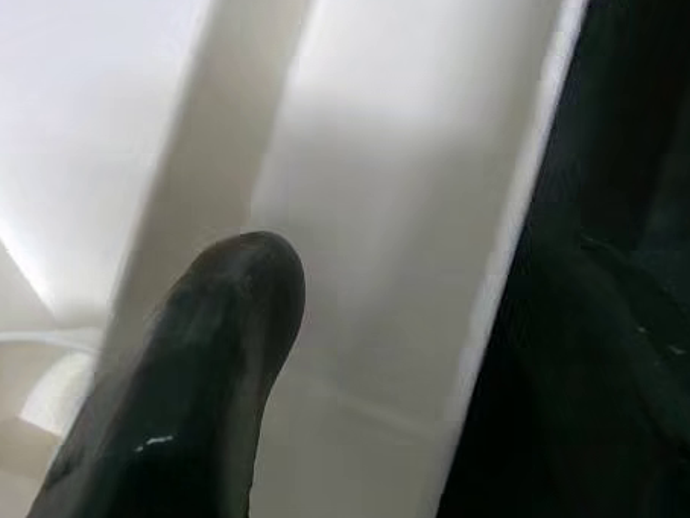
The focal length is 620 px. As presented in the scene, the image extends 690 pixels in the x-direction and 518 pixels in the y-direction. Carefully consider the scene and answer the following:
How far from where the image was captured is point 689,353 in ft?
0.204

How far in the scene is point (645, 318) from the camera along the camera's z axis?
6.6 centimetres

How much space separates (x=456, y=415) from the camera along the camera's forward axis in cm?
8.3

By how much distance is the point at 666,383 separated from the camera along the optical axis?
60mm

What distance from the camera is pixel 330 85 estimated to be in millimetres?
155

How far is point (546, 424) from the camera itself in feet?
0.243

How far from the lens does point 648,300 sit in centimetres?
6.8

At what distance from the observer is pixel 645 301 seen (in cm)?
6.8

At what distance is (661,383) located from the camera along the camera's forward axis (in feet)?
0.196
